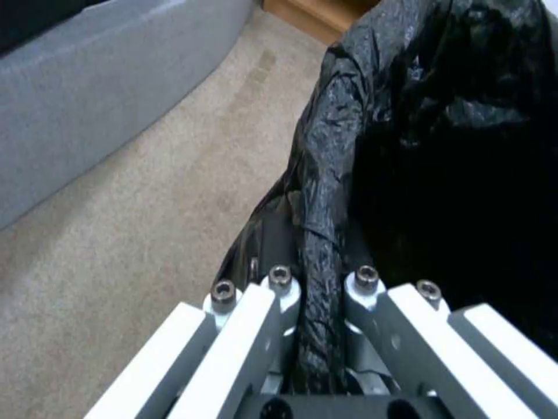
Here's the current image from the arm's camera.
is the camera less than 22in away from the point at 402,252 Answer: yes
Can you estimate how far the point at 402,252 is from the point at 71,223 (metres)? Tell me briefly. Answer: Measured in 3D, the distance from the point at 71,223 to the point at 402,252 is 0.471m.
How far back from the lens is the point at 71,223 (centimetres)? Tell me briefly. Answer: From the lens, the point at 71,223 is about 43.6cm away.
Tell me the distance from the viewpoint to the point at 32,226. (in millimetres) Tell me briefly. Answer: From where the picture was taken, the point at 32,226 is about 415mm away.
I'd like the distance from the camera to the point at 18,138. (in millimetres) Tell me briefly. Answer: The point at 18,138 is at a depth of 360mm.
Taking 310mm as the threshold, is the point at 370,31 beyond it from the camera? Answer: no
